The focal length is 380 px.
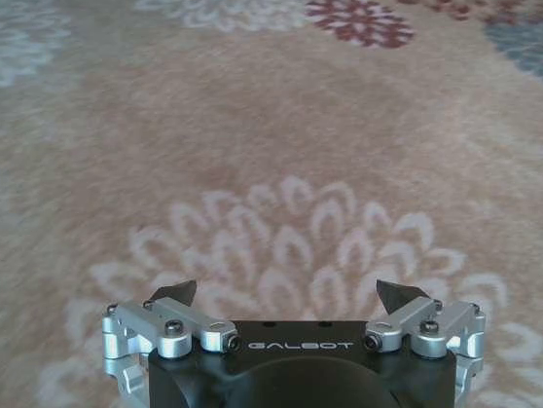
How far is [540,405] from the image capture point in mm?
327

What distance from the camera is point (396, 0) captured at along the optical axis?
83.3 cm

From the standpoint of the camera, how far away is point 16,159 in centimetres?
40.6

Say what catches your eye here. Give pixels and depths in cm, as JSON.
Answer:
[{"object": "flowered carpet", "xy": [283, 139], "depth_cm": 49.0}]

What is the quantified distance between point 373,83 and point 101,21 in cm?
44.5

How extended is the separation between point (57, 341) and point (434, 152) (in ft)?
1.587

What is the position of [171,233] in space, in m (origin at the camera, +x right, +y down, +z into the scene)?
(-0.099, 0.029, 0.378)

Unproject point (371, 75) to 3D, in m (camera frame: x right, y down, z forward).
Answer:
(0.162, -0.210, 0.619)

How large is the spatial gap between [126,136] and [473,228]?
0.423 metres

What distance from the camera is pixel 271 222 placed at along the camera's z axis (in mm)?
406

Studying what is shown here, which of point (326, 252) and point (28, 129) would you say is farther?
point (28, 129)

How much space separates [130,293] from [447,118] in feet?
1.656

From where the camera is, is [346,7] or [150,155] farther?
[346,7]

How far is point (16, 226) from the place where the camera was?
0.357 metres

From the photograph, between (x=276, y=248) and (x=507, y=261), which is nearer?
(x=276, y=248)

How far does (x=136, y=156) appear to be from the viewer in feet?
1.427

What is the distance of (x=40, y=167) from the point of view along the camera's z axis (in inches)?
15.91

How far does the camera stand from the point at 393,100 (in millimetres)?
584
